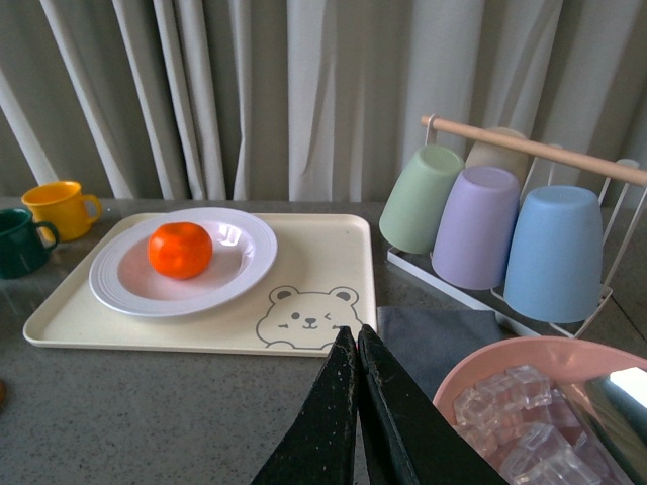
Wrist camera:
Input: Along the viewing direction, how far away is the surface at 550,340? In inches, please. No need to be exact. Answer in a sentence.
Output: From the lens, the surface at 550,340 is about 11 in away.
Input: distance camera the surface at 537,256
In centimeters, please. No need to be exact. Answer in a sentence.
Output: Along the camera's viewing axis, the surface at 537,256 is 34 cm out.
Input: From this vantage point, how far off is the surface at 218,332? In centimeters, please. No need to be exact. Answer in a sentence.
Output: Seen from the camera, the surface at 218,332 lies at a depth of 43 cm.
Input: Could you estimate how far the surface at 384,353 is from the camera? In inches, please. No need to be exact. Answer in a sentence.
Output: From the lens, the surface at 384,353 is about 3 in away.
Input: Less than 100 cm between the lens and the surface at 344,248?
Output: Yes
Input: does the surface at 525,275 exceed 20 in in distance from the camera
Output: No
